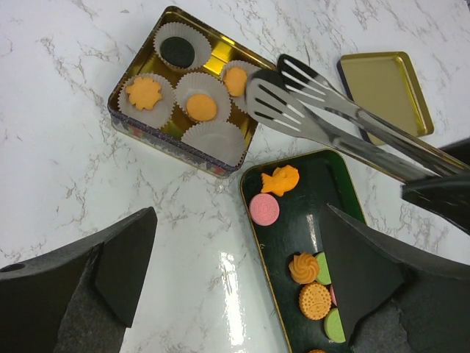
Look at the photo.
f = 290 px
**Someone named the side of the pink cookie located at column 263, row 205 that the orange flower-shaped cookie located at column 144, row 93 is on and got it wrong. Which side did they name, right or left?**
Right

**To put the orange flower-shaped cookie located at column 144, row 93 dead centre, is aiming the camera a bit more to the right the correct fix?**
No

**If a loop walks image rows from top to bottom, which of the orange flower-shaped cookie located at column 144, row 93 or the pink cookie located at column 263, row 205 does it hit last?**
The pink cookie

